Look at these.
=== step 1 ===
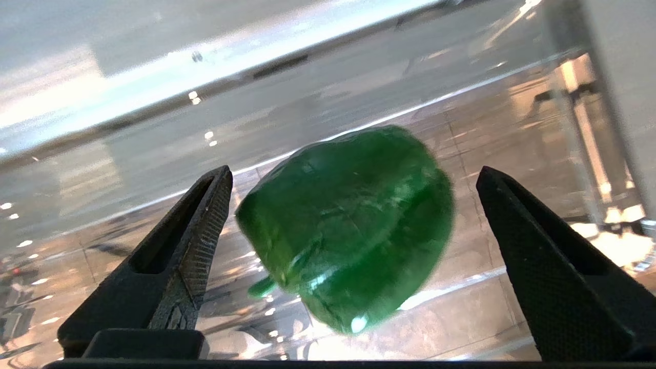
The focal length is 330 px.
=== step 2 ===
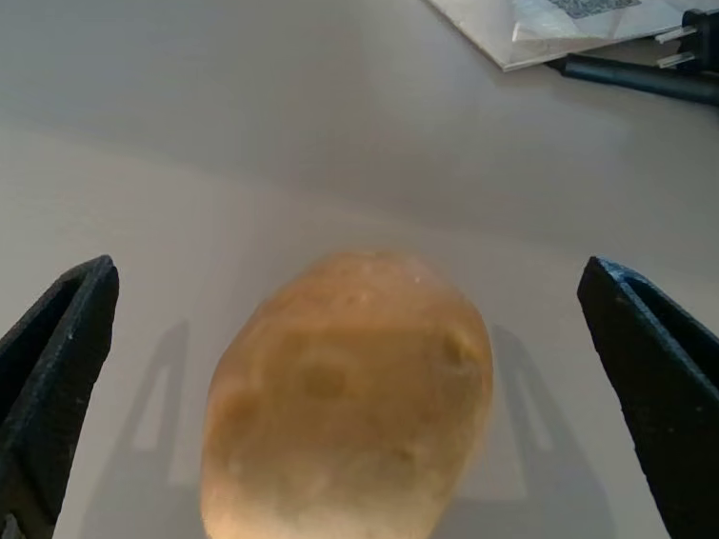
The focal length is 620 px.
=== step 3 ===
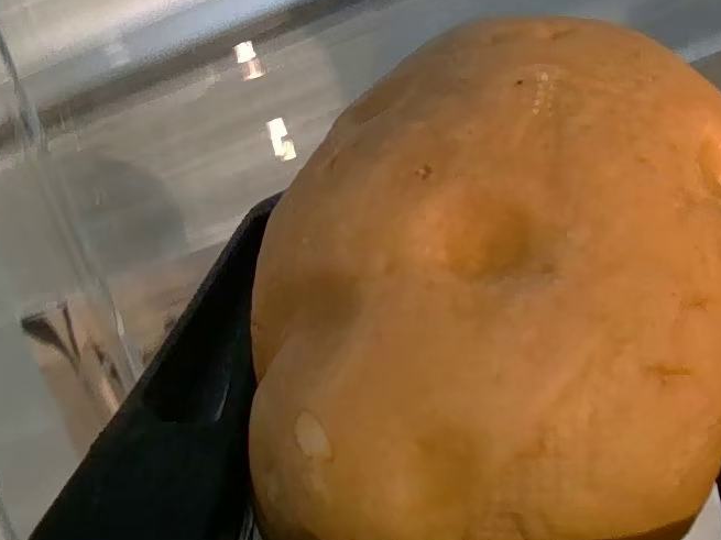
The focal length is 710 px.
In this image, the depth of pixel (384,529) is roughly 72 mm.
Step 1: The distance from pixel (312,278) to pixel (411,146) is 60 mm.
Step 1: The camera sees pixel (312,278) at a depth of 107 mm.
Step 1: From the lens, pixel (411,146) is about 124 mm away.
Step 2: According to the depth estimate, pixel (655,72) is 284 mm from the camera.
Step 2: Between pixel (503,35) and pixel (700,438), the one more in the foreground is pixel (700,438).
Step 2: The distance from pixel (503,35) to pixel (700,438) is 249 mm.
